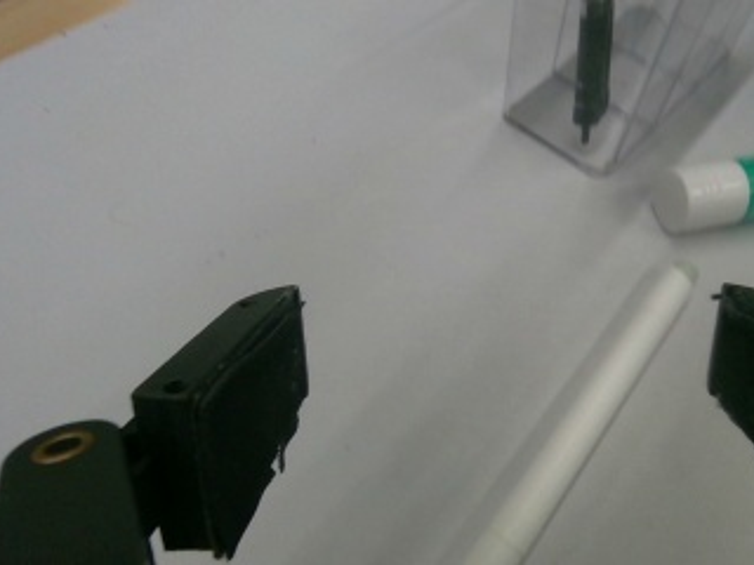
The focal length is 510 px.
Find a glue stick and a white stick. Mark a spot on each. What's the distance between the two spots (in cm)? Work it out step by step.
Glue stick: at (738, 191), depth: about 19.2 cm
White stick: at (623, 349), depth: about 18.3 cm
Offset across the image: about 7.5 cm
Depth offset = 19.2 - 18.3 = 0.9 cm
Total distance = sqrt(offset across the image^2 + depth offset^2) = sqrt(7.5^2 + 0.9^2) = 7.6 cm
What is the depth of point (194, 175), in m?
0.22
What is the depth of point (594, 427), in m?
0.17
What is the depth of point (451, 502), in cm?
15.6
